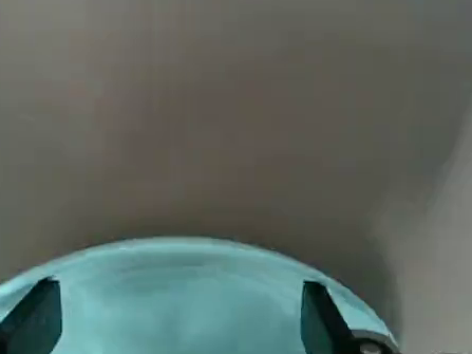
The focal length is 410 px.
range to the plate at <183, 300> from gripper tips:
0.5 centimetres
